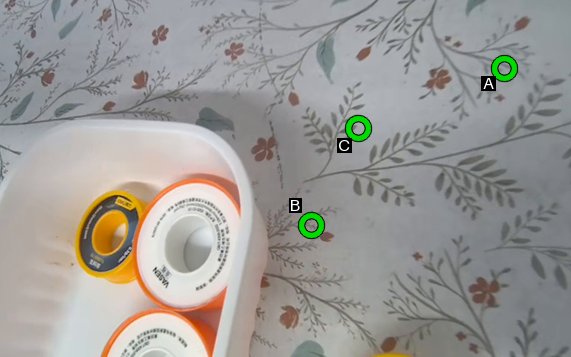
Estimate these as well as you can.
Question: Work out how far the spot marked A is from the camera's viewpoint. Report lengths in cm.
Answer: 23.2 cm

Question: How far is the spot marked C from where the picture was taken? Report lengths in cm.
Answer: 24.0 cm

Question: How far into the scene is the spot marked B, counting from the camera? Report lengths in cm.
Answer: 22.4 cm

